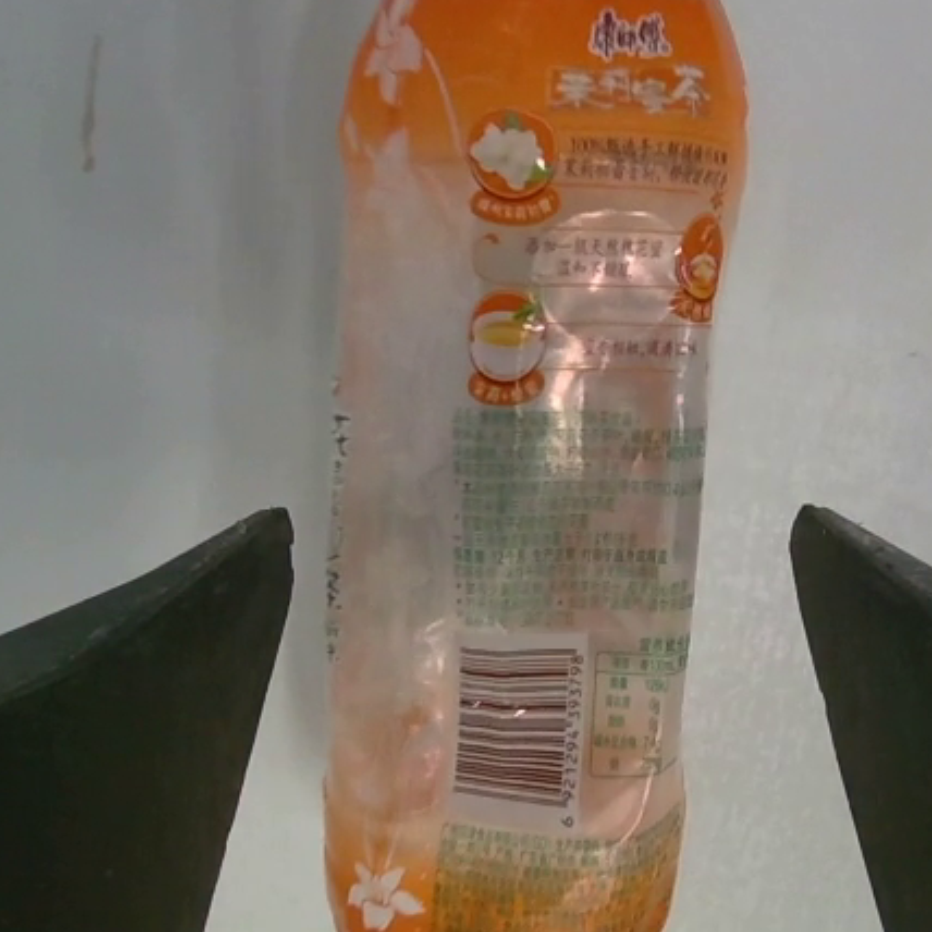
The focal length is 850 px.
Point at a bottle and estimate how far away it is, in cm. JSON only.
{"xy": [547, 149], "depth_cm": 11.8}
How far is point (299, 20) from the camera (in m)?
0.166
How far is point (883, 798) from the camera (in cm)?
11.2
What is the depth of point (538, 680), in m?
0.137
